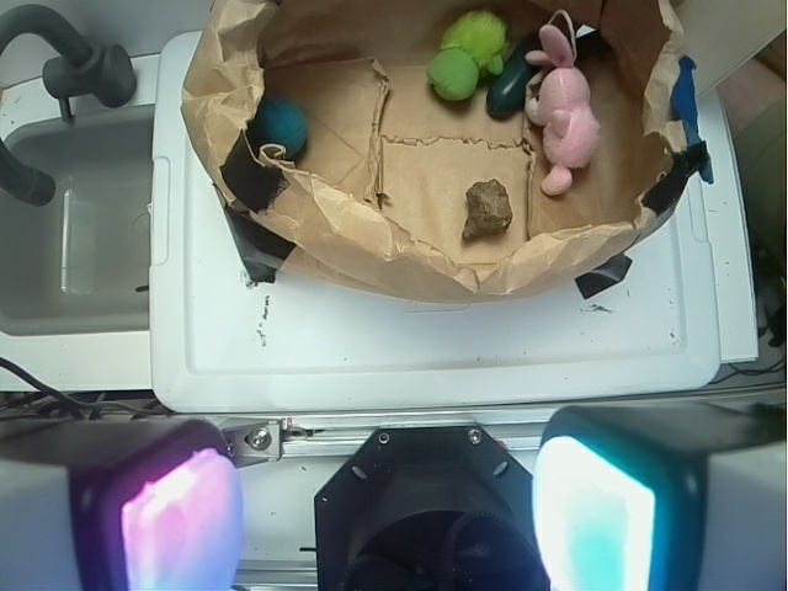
I'm curious how wide the green plush toy is. Report lengths in centimeters. No need to be exact. Number only.
4

How long does the green plush toy measure from end to end in centimeters? No need to be exact. Number only.
6

camera to the pink bunny distance pls
Report lengths in centimeters. No need to be exact. Number only.
25

Give me the range from the camera to the green plush toy. Report lengths in centimeters. No need to be exact. Number only.
26

